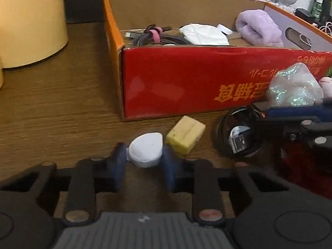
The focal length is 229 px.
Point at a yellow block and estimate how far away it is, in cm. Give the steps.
Location: (185, 130)
Opposite edges: (173, 126), (195, 144)
Apparent size = √((195 - 173)² + (144 - 126)²) = 28 px
Physical size ≈ 2.3 cm
Distance from the camera = focal length · physical size / apparent size = 229 · 2.3 / 28 = 18.8 cm
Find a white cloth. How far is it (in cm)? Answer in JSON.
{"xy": [203, 34], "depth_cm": 34.5}
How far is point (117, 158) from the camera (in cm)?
11.3
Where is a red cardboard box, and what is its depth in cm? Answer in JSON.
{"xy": [208, 85], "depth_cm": 19.1}
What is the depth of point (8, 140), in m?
0.17
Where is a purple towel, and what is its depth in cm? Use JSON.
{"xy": [258, 27], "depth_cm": 35.0}
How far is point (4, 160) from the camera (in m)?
0.15
